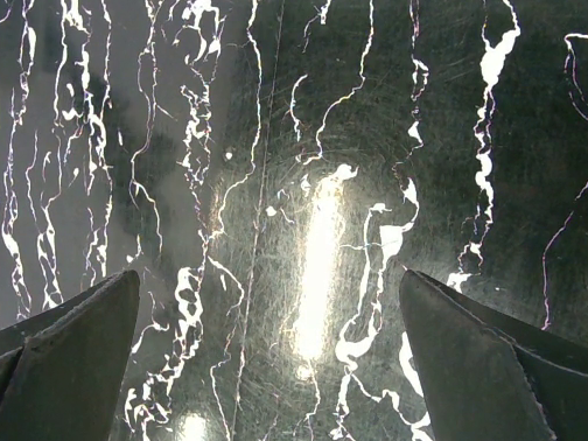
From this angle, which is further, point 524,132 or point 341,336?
point 341,336

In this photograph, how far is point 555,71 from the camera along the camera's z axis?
0.225m

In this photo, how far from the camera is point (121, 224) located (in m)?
0.361

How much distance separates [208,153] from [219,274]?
0.086 metres

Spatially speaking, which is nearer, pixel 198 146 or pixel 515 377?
pixel 515 377

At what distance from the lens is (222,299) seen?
0.326m

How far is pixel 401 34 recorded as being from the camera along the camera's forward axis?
253 mm

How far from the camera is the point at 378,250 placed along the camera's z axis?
0.273 m

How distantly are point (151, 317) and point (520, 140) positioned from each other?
0.936 feet

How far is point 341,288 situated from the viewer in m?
0.285

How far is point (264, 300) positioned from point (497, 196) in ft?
0.521

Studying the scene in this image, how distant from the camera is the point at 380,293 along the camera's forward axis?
0.275m

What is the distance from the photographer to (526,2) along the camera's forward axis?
0.745 ft

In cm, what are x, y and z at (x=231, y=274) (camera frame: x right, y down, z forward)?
(-4.4, 3.8, 32.0)

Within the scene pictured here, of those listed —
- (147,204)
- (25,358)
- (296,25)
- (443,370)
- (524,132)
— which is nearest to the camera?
(25,358)

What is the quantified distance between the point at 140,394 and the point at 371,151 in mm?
275

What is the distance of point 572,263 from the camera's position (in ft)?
0.758

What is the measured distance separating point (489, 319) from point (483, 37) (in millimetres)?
185

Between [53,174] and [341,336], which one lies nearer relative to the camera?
[341,336]

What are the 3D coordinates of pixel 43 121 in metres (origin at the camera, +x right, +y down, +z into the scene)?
(-0.220, -0.086, 0.389)

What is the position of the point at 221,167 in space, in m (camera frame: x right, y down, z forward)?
(-0.051, -0.037, 0.314)

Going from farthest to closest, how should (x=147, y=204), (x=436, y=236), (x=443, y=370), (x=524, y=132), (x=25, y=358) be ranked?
(x=147, y=204) > (x=436, y=236) > (x=524, y=132) > (x=443, y=370) > (x=25, y=358)

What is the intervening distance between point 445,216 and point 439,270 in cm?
3.0
